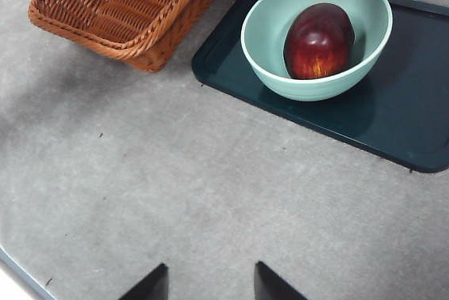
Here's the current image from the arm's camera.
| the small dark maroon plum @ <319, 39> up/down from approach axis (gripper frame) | 80 mm up |
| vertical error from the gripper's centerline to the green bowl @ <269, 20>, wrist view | 98 mm up |
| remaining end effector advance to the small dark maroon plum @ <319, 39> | 208 mm |
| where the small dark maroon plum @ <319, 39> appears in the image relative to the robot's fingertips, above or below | above |
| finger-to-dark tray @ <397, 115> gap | 258 mm |
